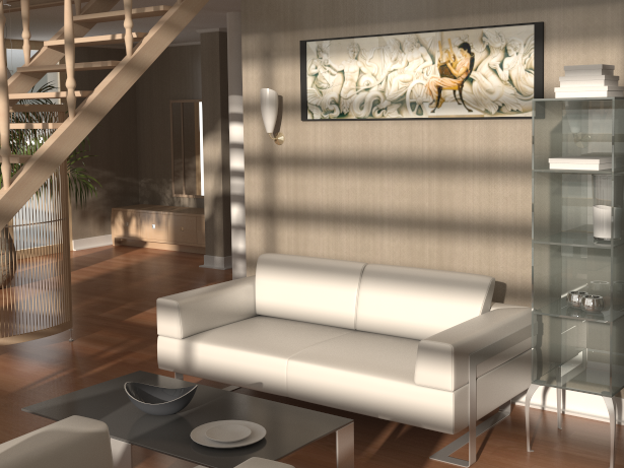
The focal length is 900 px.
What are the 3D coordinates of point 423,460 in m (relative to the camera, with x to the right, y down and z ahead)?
(0.50, 1.01, 4.10)

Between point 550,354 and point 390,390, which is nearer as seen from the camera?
point 390,390

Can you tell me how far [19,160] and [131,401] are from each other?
147 cm

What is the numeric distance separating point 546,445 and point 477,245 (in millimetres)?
1137

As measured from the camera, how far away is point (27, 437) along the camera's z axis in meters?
2.78

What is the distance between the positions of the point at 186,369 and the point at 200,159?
6.01 meters

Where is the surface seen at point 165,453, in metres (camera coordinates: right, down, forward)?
(-0.55, 0.82, 3.40)

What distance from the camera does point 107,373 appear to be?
549 cm

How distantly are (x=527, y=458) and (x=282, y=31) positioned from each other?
9.46 ft

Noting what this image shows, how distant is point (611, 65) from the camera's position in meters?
3.97

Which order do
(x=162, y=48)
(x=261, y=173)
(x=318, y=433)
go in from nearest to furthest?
(x=318, y=433) < (x=162, y=48) < (x=261, y=173)

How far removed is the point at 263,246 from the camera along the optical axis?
5.81m

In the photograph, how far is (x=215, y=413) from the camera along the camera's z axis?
12.6ft

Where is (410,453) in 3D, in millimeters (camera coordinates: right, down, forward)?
(447, 996, 4188)

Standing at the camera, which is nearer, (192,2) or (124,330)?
(192,2)

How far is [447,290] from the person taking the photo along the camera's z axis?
4.54 m

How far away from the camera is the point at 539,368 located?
4.21m

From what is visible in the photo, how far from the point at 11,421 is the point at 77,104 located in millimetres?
6315

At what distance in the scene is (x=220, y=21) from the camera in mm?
8135

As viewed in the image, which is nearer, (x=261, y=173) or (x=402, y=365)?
(x=402, y=365)

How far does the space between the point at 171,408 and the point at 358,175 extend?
208 centimetres

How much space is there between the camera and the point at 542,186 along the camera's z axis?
4114mm

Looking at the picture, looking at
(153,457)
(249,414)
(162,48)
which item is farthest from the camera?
(162,48)
